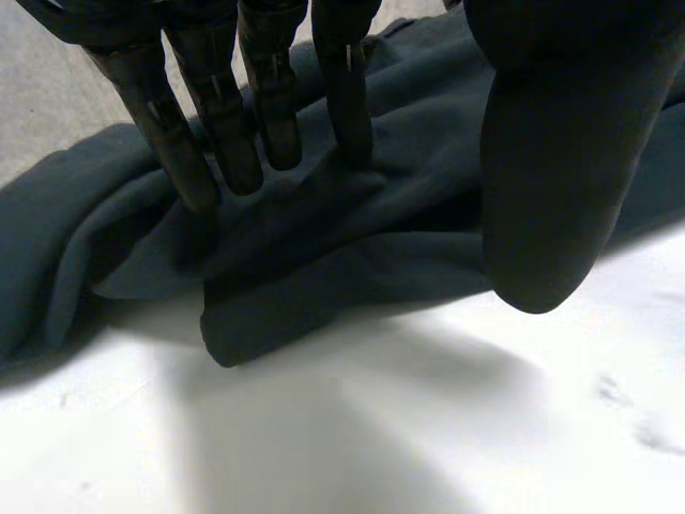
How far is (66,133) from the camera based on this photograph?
0.567 metres

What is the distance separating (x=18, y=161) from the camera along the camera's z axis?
21.40 inches

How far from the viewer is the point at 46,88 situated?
540 millimetres

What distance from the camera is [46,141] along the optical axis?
556 millimetres

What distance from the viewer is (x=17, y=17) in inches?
19.92

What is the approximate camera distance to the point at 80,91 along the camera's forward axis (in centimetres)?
56.3

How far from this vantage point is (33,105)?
1.764 feet
